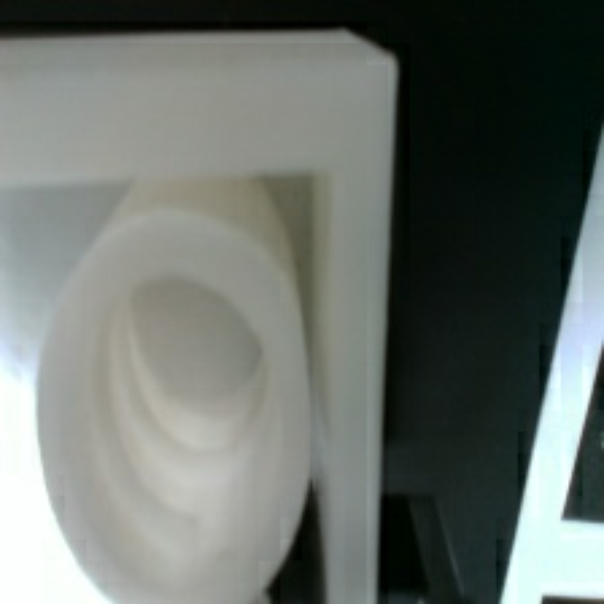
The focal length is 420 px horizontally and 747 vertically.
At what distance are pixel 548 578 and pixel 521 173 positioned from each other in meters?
0.06

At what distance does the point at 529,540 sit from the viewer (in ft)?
0.34

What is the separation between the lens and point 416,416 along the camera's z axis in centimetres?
9.4

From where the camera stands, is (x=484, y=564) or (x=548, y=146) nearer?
(x=548, y=146)

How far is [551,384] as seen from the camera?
9.5 cm

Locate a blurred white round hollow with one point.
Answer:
(176, 405)

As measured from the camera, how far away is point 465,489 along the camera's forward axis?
0.10m

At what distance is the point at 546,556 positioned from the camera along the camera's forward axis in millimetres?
106

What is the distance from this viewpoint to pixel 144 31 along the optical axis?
72 mm

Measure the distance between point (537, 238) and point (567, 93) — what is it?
0.02m

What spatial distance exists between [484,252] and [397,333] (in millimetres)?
20

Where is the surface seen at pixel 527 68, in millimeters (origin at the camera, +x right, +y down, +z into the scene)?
(41, -24, 80)

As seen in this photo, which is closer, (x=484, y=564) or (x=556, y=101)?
(x=556, y=101)

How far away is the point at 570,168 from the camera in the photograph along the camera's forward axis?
0.278 ft

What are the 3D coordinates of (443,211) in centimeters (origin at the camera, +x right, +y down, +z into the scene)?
(2.7, -1.0, 8.4)

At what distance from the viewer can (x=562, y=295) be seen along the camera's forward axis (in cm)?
9.1
